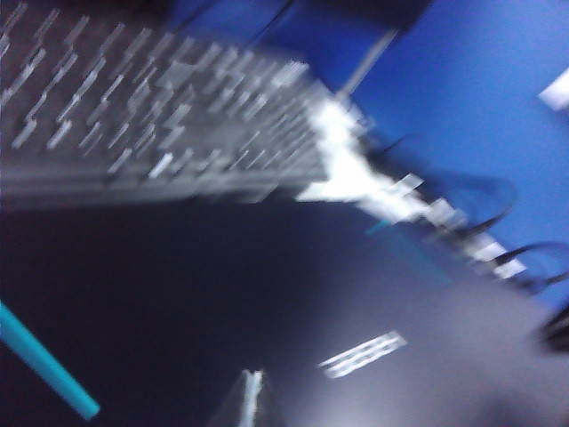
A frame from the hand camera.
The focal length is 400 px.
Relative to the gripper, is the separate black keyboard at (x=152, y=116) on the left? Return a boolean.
True
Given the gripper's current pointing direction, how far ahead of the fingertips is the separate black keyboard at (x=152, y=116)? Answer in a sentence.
In the gripper's forward direction, the gap from the tips to the separate black keyboard at (x=152, y=116) measures 9.3 inches.
